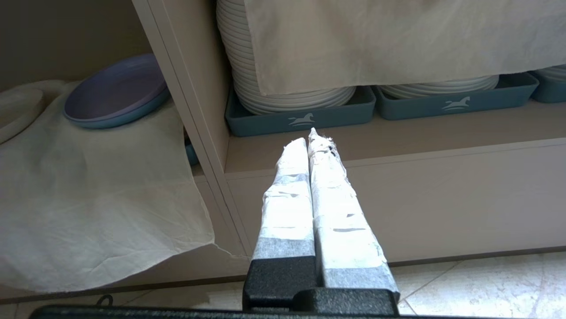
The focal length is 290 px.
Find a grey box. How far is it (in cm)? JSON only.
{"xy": [511, 92], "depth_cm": 47.7}
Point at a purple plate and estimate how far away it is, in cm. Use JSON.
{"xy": [120, 89], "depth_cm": 52.5}
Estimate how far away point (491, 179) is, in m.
0.490
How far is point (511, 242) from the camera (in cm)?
64.5
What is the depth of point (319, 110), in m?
0.479
